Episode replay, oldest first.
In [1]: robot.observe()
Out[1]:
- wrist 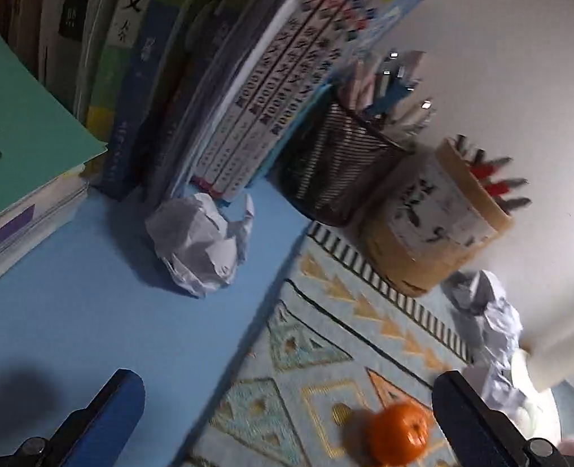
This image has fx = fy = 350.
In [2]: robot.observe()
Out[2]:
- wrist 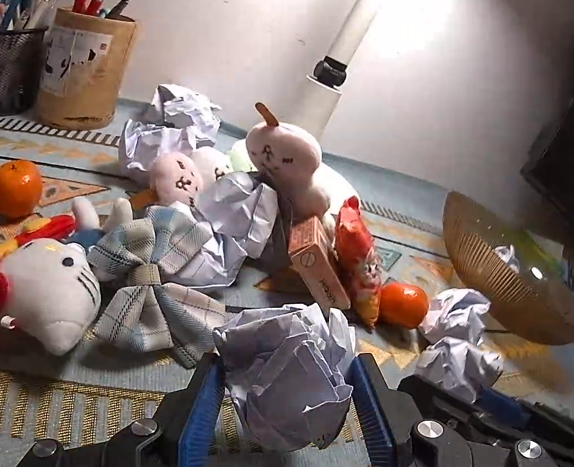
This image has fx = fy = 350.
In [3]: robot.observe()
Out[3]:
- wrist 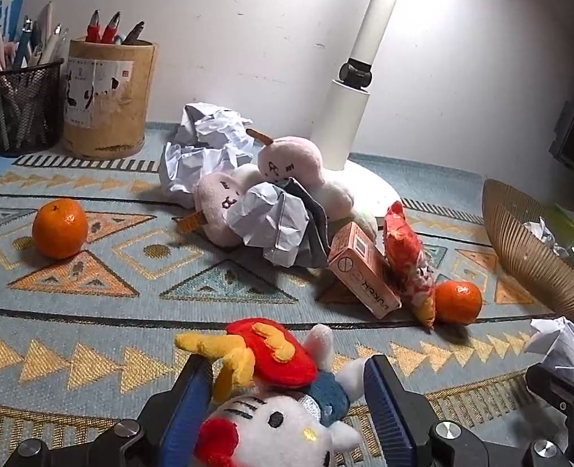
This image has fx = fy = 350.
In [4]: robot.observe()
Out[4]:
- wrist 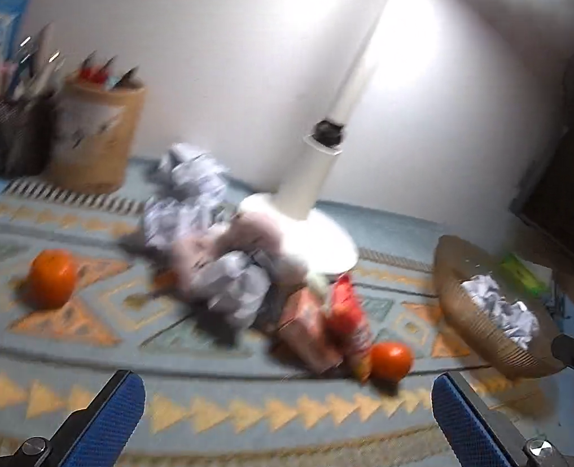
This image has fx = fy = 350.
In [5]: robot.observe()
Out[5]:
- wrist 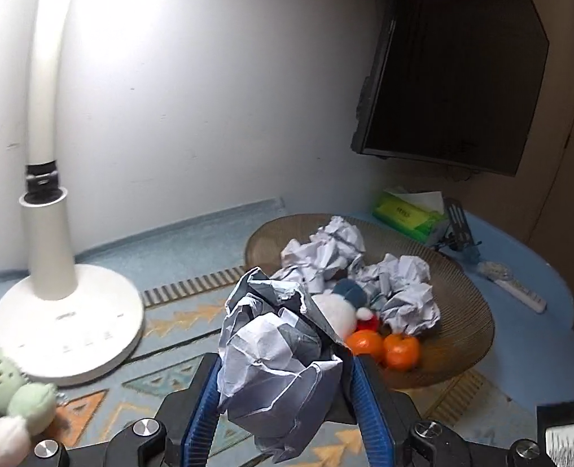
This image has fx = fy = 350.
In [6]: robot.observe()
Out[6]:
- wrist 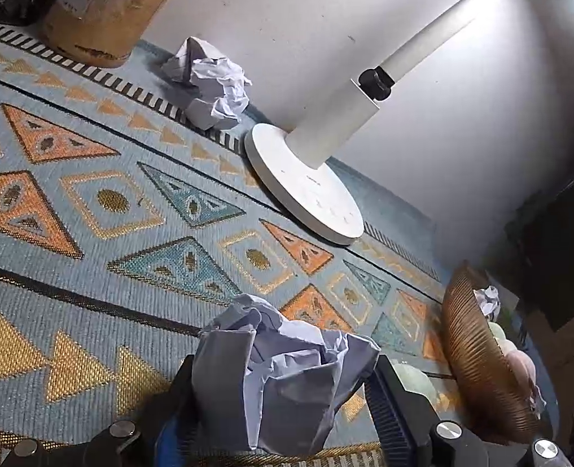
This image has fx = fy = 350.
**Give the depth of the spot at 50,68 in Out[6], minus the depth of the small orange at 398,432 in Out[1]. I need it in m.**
0.032 m

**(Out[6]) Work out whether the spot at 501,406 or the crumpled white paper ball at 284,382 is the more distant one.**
The spot at 501,406

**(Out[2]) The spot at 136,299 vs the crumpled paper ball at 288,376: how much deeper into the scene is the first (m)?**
Around 0.041 m

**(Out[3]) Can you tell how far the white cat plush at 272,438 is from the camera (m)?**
Around 0.098 m

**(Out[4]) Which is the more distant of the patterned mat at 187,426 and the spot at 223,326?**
The spot at 223,326

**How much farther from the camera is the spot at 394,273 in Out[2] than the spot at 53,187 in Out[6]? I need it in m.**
0.186 m

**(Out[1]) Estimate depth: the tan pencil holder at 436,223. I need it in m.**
Around 0.259 m

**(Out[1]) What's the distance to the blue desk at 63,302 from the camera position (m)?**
Around 0.141 m

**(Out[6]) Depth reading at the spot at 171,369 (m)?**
Around 0.128 m

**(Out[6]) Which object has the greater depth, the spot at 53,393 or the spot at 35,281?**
The spot at 35,281

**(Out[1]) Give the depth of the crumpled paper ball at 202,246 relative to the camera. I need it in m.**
Around 0.169 m

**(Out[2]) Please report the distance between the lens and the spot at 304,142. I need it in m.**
Around 0.209 m

